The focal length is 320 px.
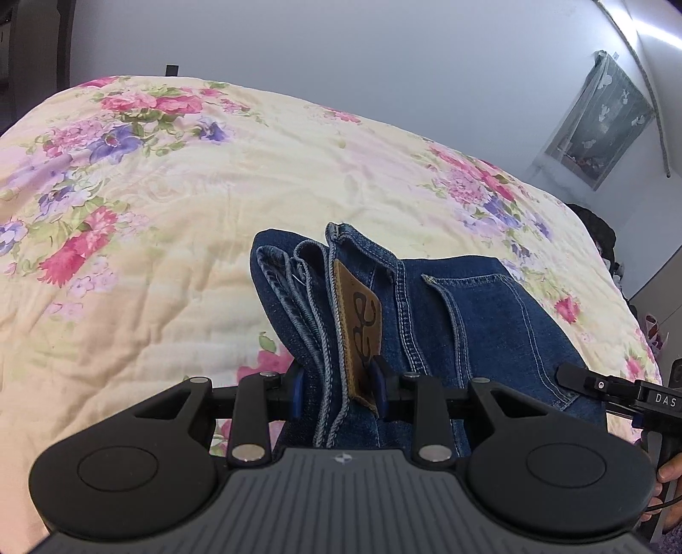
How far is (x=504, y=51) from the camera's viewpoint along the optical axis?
1.332 metres

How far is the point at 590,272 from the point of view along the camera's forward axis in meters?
0.690

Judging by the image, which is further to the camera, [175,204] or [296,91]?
[296,91]

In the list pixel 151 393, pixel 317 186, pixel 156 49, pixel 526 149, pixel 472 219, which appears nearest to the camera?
pixel 151 393

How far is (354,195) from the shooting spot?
496mm

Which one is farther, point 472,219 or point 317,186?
point 472,219

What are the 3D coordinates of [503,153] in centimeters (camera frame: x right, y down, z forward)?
(112.4, -92.1, 188.9)

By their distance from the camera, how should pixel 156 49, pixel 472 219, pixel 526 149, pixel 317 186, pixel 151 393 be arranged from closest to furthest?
pixel 151 393 < pixel 317 186 < pixel 472 219 < pixel 156 49 < pixel 526 149

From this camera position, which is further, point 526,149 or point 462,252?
point 526,149

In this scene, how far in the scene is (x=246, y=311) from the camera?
11.90 inches

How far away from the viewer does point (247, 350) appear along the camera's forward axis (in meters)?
0.279

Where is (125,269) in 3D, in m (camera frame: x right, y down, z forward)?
(-0.220, -0.016, 0.268)

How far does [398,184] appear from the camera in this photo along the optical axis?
574mm

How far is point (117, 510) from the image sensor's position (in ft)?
0.116

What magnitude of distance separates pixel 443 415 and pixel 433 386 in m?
0.018

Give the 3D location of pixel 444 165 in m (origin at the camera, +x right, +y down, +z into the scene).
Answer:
(0.248, -0.293, 0.711)

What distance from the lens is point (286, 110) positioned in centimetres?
63.8

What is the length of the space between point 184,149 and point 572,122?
250.1 cm

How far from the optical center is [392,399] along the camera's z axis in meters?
0.098

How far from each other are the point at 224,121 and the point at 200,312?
0.423 meters

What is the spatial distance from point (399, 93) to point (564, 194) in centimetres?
170.0

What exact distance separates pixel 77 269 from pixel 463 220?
61.3 cm

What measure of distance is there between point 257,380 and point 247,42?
72.91 inches
